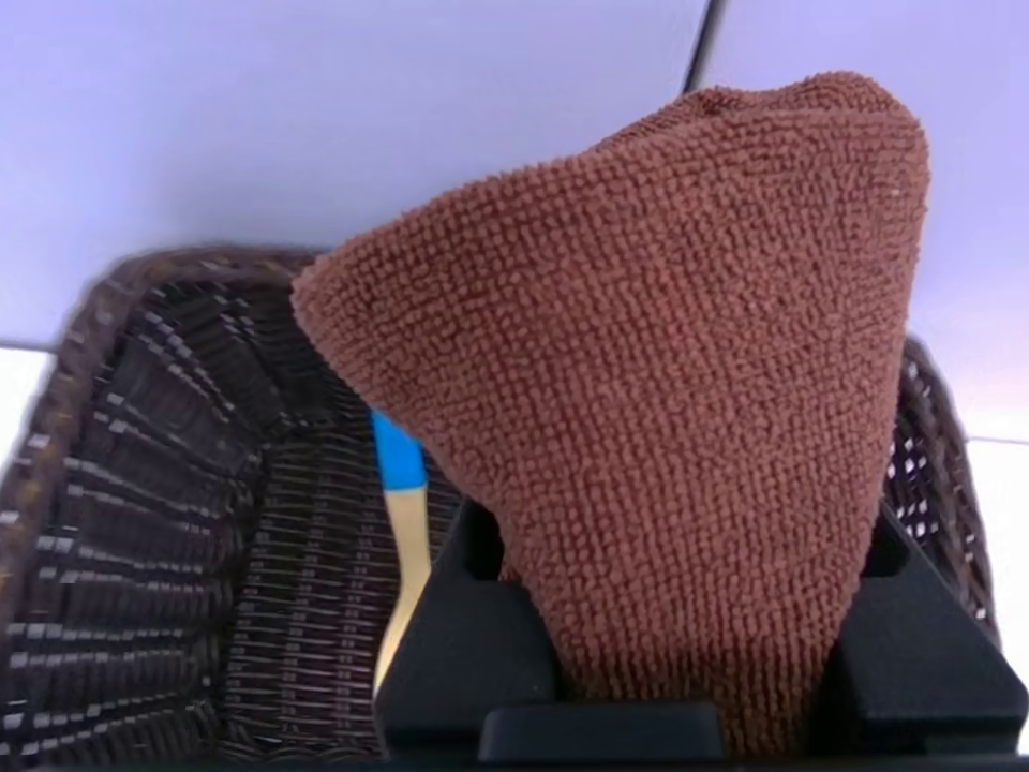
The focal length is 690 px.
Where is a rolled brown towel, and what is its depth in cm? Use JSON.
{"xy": [660, 376], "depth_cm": 6.7}
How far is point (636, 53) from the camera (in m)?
0.176
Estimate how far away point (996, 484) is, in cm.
36.4
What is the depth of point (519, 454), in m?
0.071
